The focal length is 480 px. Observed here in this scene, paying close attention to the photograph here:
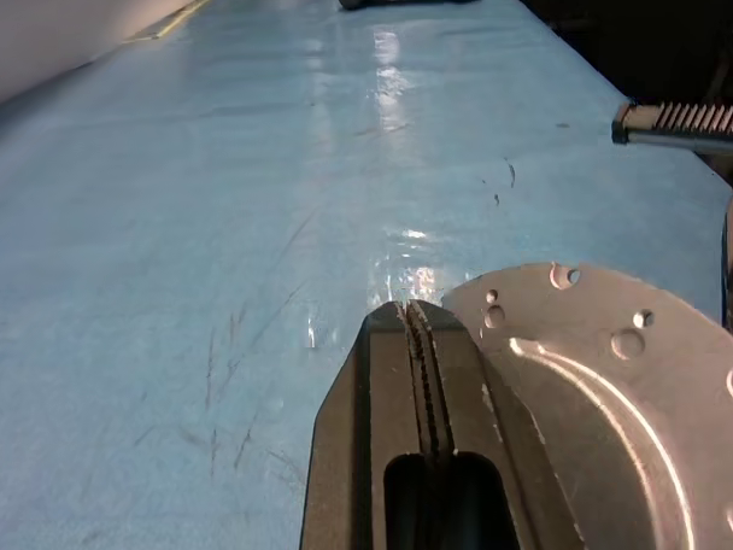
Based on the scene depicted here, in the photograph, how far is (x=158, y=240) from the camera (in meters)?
0.303

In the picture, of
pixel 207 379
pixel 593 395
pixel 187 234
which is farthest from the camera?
pixel 187 234

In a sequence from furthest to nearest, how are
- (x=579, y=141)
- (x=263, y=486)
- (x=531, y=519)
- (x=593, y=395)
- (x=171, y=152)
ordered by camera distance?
(x=171, y=152), (x=579, y=141), (x=263, y=486), (x=593, y=395), (x=531, y=519)

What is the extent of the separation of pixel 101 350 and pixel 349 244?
139mm

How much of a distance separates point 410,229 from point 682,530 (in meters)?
0.212

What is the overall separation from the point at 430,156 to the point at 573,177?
98mm

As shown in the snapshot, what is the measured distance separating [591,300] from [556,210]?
18.8 centimetres

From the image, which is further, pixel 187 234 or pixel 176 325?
pixel 187 234

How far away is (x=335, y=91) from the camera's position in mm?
467

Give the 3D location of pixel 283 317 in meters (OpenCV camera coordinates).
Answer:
(-0.041, 0.021, 0.235)

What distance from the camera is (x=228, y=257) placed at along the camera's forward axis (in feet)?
0.916

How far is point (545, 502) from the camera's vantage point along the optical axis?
0.191ft

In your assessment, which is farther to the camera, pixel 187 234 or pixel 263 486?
pixel 187 234

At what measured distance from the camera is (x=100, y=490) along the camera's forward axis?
6.93 inches

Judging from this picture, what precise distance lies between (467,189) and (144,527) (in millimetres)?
245

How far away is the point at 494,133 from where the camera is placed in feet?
1.182

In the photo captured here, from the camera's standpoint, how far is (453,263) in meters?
0.251

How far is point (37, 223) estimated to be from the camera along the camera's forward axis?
1.112 feet

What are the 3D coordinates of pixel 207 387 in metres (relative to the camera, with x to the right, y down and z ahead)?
(-0.069, 0.049, 0.207)

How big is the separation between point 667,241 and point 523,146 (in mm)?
129

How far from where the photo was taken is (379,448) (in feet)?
0.202

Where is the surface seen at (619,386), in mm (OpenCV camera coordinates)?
(51, 23, 96)

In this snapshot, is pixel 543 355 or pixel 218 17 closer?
pixel 543 355
